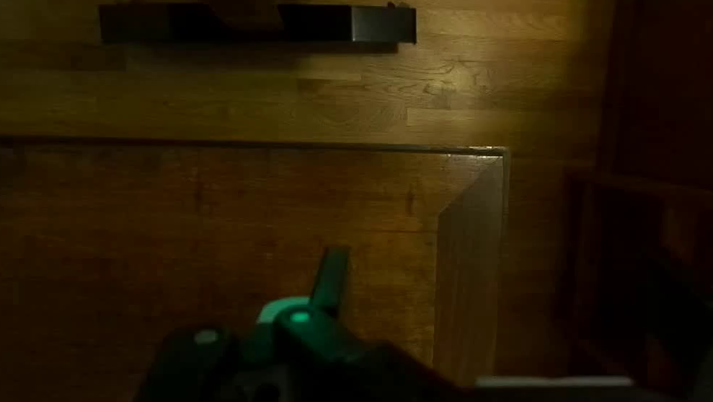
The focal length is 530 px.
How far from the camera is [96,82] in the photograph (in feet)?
4.05

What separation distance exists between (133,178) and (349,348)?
408mm

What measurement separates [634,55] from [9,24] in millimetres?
1397

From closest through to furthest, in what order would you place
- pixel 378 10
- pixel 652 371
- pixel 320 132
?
pixel 652 371
pixel 378 10
pixel 320 132

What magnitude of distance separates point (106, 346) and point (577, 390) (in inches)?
18.38

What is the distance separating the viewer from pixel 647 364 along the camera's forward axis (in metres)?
0.91

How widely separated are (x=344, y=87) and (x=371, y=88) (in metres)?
0.06

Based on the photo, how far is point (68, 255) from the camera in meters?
0.46

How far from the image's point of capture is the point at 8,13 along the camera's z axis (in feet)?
3.95

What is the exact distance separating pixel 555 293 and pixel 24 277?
1198 millimetres

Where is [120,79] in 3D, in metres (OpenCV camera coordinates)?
(-0.528, -0.273, 1.234)

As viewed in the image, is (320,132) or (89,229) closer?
(89,229)

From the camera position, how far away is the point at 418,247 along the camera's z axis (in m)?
0.48

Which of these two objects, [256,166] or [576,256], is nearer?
[256,166]

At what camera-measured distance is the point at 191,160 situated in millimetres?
458

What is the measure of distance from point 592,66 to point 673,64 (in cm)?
27.0

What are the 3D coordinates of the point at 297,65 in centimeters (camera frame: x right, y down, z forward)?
(-13.6, -31.5, 124.2)

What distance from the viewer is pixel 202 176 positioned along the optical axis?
460 mm

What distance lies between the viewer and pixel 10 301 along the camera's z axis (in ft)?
1.52

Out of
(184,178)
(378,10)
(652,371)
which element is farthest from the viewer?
(378,10)

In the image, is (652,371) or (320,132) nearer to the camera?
(652,371)

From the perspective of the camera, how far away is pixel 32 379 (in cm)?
47.3

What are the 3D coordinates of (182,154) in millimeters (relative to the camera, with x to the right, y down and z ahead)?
(-145, -40, 457)
